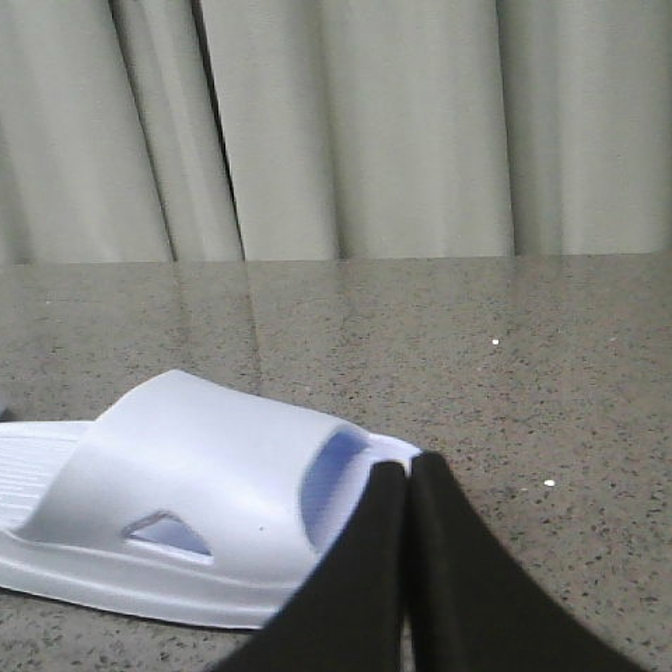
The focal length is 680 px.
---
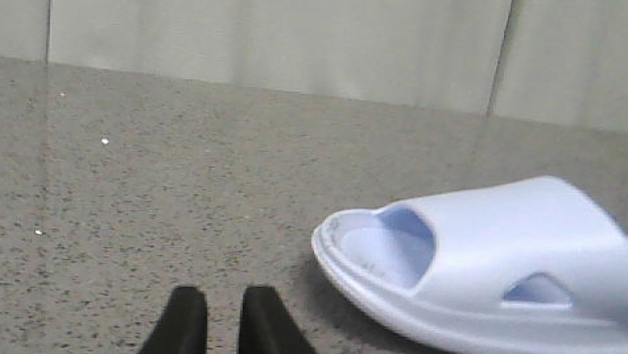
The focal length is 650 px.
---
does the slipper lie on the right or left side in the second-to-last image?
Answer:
left
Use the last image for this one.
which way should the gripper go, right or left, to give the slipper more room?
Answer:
left
